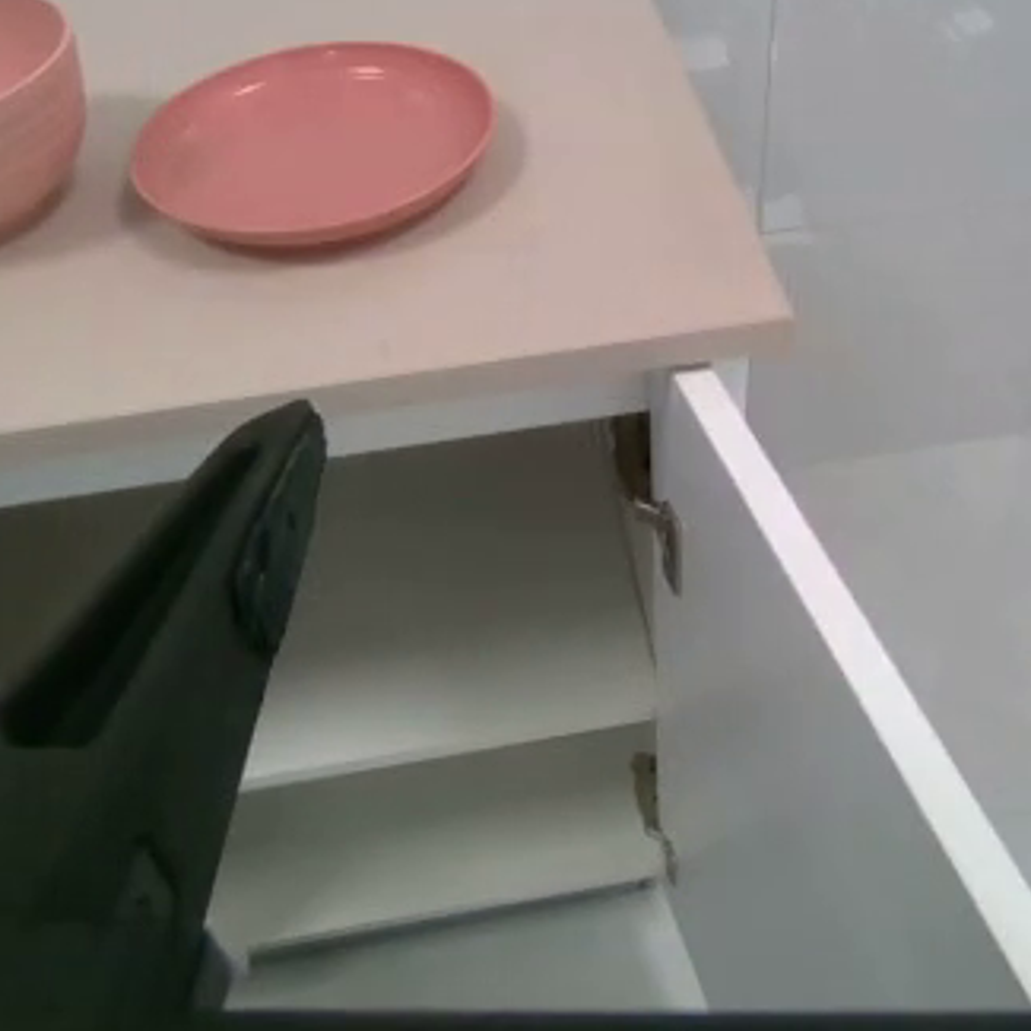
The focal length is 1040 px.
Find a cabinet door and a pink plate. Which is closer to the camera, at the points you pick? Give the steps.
Cabinet door: at (858, 718), depth ~ 34.4 cm
Pink plate: at (312, 141), depth ~ 51.4 cm
Compare the depths: 34.4 < 51.4
Closer: cabinet door
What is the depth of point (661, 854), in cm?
89.5
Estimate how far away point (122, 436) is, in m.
0.39
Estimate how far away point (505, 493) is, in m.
0.81
